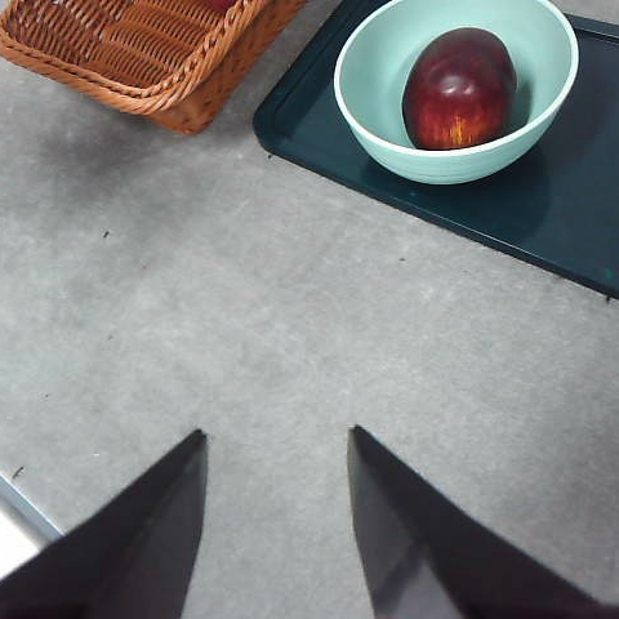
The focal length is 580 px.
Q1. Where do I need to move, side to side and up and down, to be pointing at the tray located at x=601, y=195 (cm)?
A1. right: 17.2, up: 1.6

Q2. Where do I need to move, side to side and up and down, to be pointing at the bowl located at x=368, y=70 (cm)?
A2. right: 5.4, up: 7.8

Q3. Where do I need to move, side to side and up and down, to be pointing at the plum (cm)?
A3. right: 9.3, up: 6.8

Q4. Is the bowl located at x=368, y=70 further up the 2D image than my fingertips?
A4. yes

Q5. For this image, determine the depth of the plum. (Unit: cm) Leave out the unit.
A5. 29.3

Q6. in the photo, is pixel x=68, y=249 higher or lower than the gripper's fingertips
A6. higher

